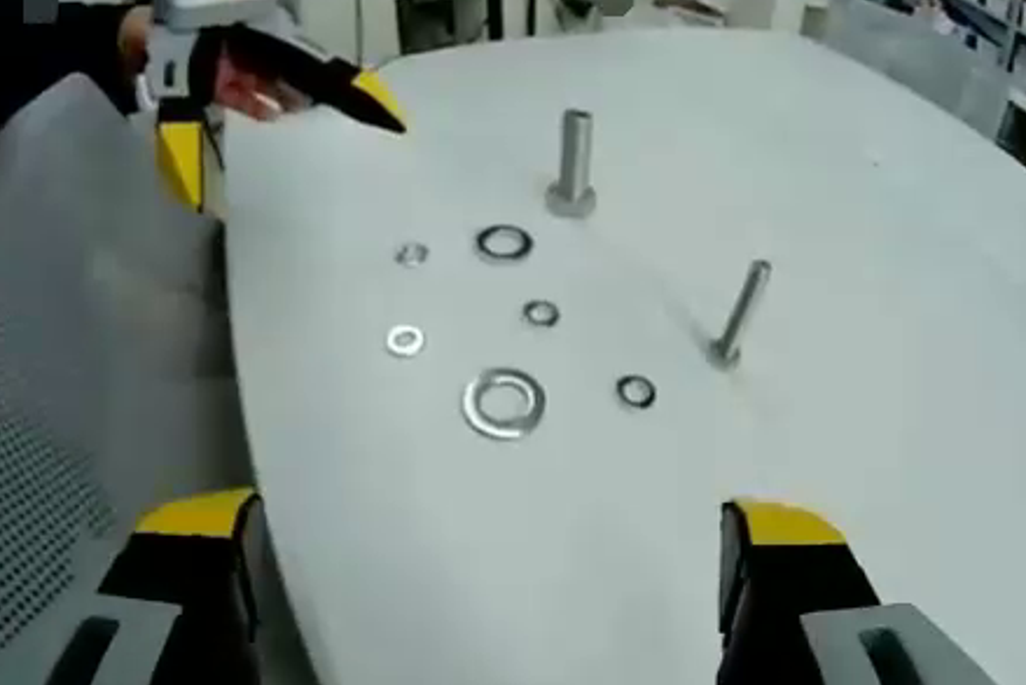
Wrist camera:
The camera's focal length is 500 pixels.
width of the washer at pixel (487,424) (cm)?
Roughly 3.5 cm.
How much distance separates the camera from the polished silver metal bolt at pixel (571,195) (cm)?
Roughly 31.1 cm.
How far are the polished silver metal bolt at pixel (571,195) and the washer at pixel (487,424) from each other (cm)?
Roughly 16.7 cm.
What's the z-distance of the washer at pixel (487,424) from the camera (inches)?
Roughly 8.2 in.
